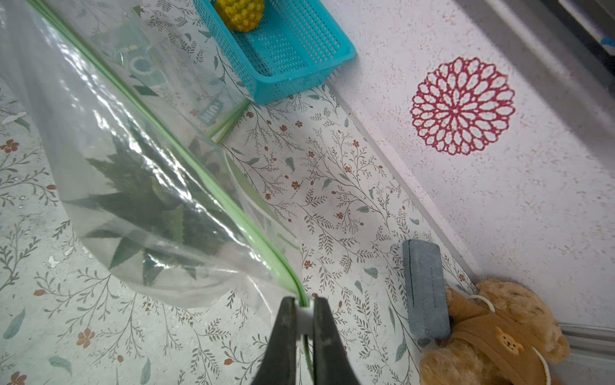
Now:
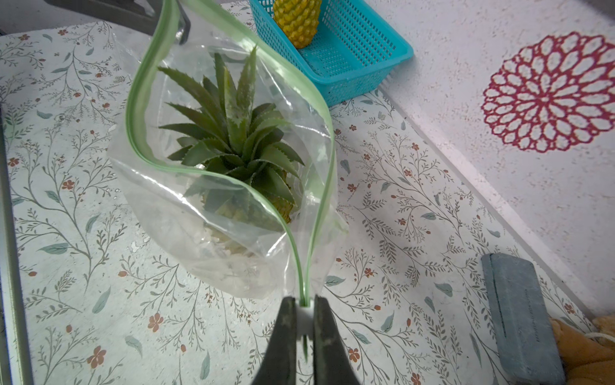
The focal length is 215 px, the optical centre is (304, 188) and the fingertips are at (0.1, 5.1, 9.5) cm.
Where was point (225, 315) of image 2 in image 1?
[166, 321]
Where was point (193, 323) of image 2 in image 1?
[130, 333]
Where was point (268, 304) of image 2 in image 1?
[211, 304]
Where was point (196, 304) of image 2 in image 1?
[133, 314]
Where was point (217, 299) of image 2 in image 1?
[157, 306]
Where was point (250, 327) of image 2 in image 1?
[192, 328]
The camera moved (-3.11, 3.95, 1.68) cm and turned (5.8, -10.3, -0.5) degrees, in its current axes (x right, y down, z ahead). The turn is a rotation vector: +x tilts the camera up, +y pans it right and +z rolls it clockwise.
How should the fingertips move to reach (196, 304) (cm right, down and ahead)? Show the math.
Same point in image 1: (133, 314)
Lens distortion: small, but non-square pixels can throw off triangulation
Estimated depth ≈ 29.5 cm
Right of the camera ≈ -14.9 cm
Down from the camera ≈ 14.8 cm
From the fingertips = (right, down, depth) − fingertips = (-14.9, 14.8, 29.5) − (0.1, 5.1, 9.5) = (-15.0, 9.7, 20.0) cm
Between the fingers? no
